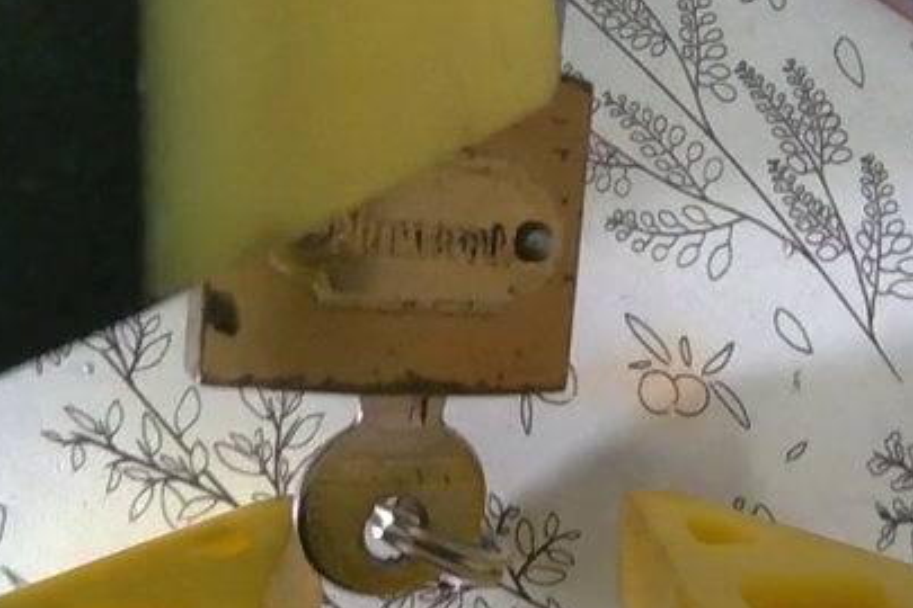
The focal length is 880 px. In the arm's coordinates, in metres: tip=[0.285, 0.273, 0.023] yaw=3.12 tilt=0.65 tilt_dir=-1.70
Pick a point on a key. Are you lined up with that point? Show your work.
Key: pixel (400, 462)
Going straight down, the gripper lands at: (470, 537)
Error right in the image ≈ -0.008 m
Error up in the image ≈ 0.010 m
Image right, in the arm's axes = (cos(yaw), sin(yaw)) = (cos(3.12), sin(3.12)) = (-1.000, 0.022)
Image up, in the arm's axes = (-sin(yaw), cos(yaw)) = (-0.022, -1.000)
Move = error right · image right + error up · image up = -0.008 · (-1.000, 0.022) + 0.010 · (-0.022, -1.000) = (0.008, -0.010) m
Goal = tip + move = (0.285, 0.273) + (0.008, -0.010) = (0.293, 0.263) m
Length of the move = √(0.008² + (-0.010)²) = 0.013 m
Lined up (within 0.02 m)? 0.013 < 0.02, so yes
